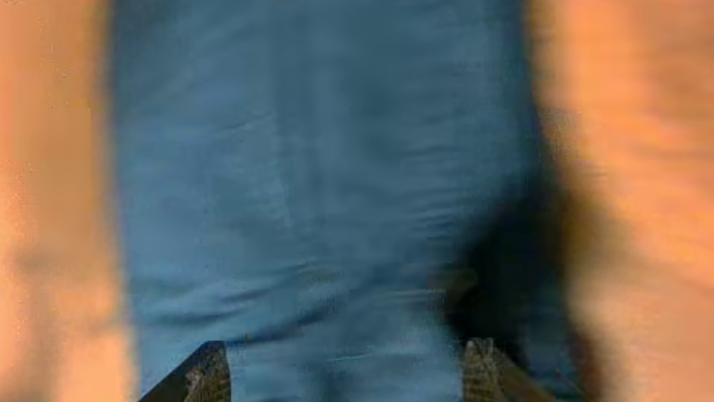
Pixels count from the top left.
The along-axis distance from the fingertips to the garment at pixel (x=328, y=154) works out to 8 inches.
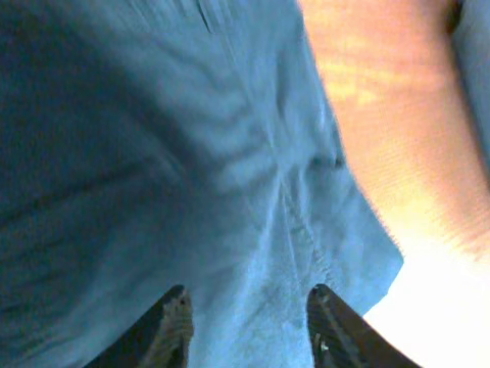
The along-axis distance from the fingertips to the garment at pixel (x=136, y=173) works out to 3 inches.
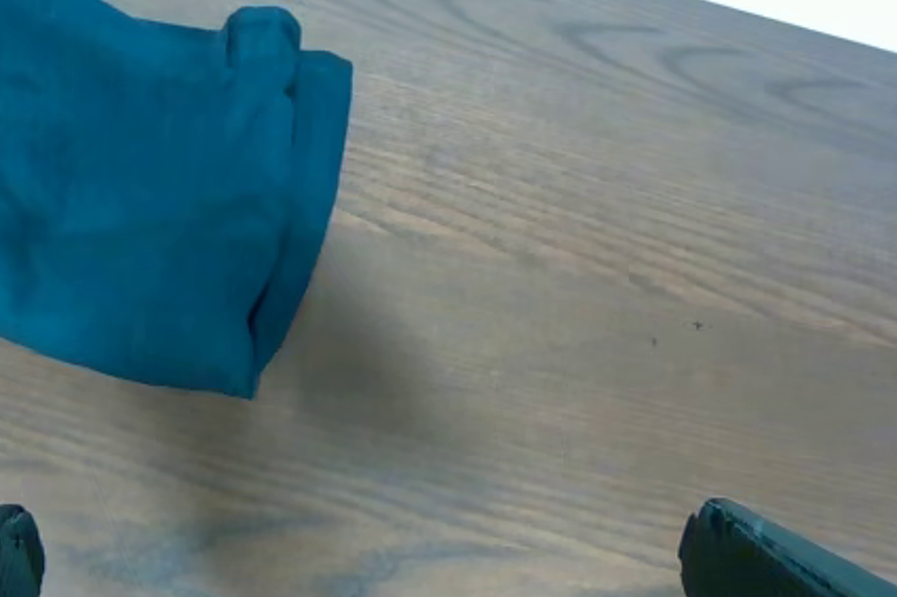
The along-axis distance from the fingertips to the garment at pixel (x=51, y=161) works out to 12 inches.
